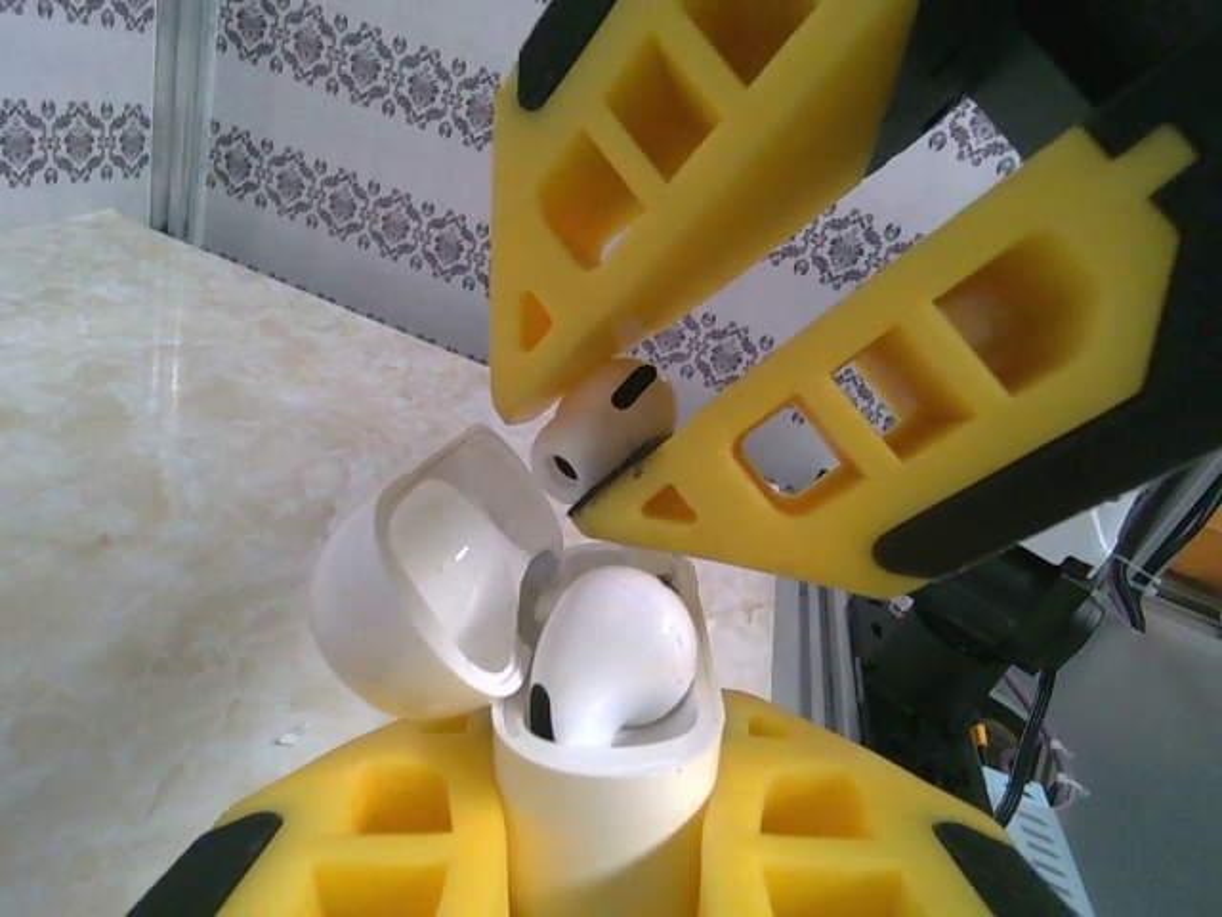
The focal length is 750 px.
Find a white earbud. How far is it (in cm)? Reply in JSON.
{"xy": [613, 667], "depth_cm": 6.8}
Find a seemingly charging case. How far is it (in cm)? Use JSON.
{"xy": [430, 610], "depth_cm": 6.2}
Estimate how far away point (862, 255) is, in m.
0.662
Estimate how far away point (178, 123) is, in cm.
74.0
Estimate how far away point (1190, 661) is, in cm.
65.6
